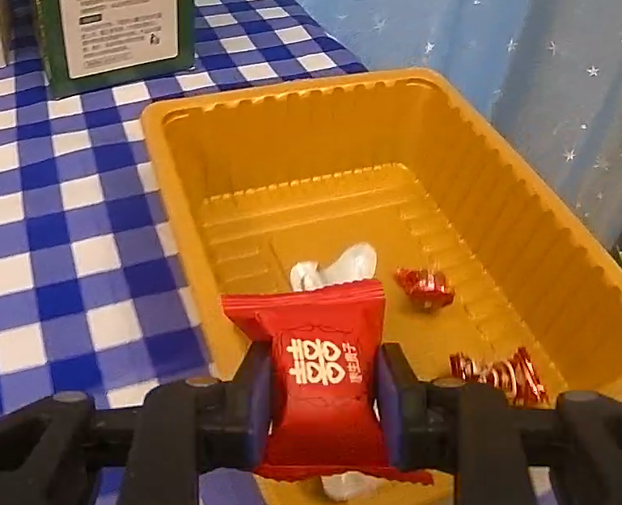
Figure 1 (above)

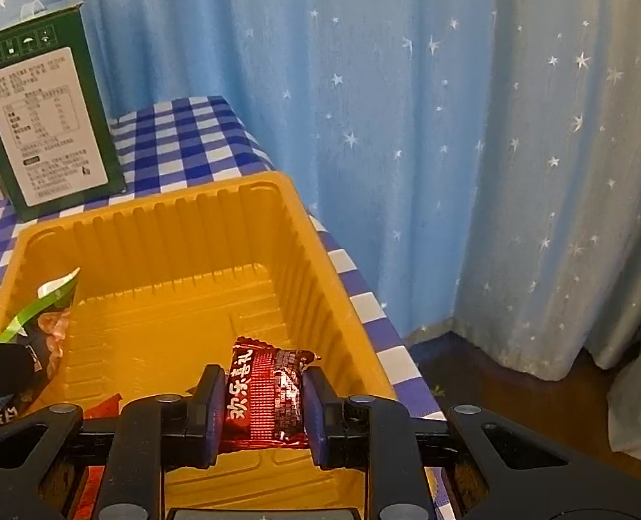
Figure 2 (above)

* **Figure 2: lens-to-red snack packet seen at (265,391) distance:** 13.4cm
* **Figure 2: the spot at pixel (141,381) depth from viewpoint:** 28.7cm
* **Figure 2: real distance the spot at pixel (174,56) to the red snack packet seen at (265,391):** 66.4cm
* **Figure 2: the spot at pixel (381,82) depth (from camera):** 73.8cm
